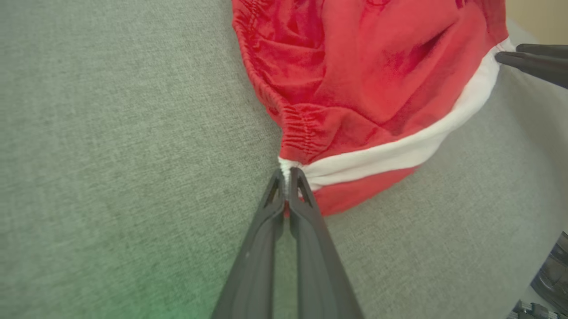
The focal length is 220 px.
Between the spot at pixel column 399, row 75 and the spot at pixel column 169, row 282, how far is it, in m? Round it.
0.19

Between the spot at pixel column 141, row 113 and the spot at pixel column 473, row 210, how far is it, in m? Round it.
0.22

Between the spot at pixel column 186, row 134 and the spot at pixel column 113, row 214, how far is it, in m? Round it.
0.05

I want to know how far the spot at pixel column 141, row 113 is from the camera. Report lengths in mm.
109

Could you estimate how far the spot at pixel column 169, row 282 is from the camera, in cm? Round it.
9

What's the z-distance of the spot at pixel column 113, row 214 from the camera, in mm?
89

